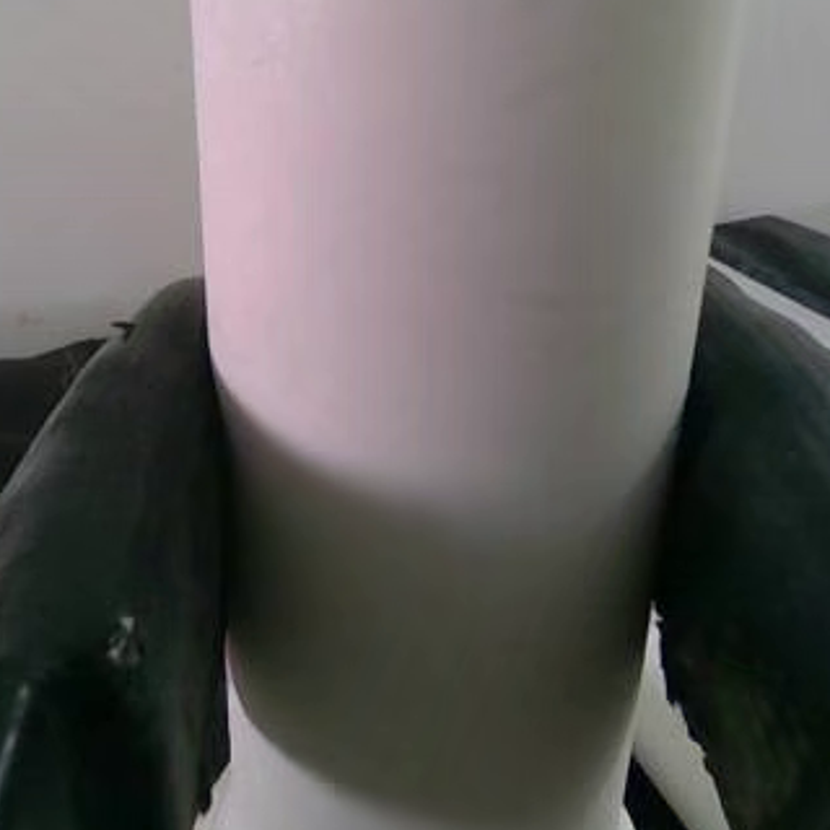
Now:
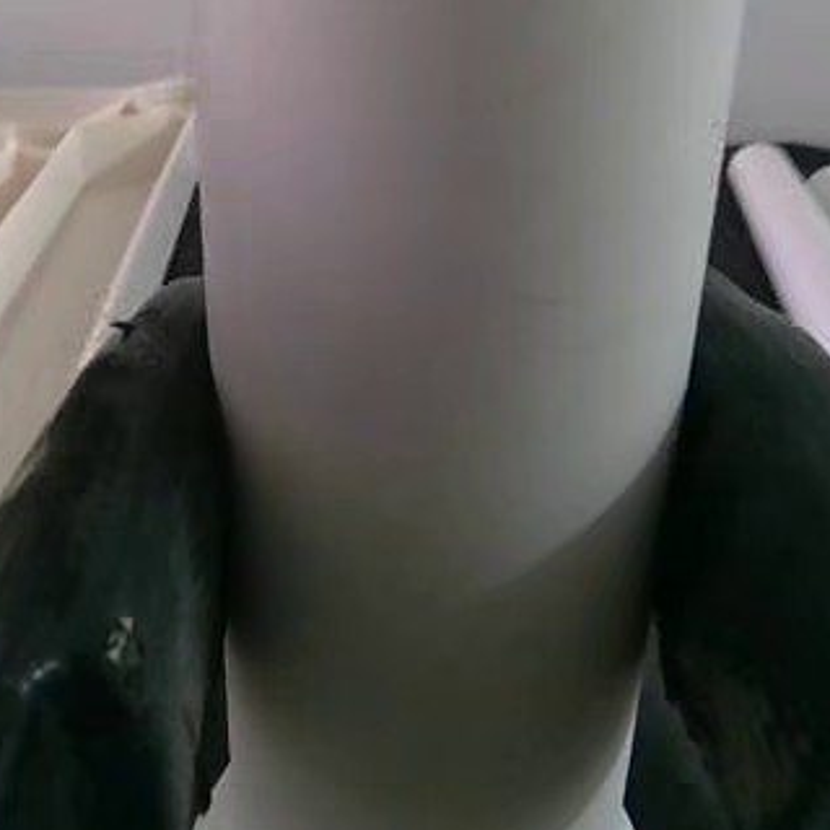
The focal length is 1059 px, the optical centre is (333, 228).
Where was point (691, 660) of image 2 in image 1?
on the gripper
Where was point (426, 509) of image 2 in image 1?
moved
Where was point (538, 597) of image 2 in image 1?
on the gripper
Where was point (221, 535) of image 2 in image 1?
on the gripper
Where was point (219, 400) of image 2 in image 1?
on the gripper
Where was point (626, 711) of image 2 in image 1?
on the gripper
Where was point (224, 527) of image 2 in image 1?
on the gripper
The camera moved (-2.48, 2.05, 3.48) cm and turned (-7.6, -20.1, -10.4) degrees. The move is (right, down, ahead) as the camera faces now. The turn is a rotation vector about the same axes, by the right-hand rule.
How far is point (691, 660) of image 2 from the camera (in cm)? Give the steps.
Match in image 1: it moves with the camera, so can't triangulate
Depth ≈ 6.7 cm
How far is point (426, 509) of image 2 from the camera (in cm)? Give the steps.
Match in image 1: it moved, so can't triangulate
Depth ≈ 6.6 cm
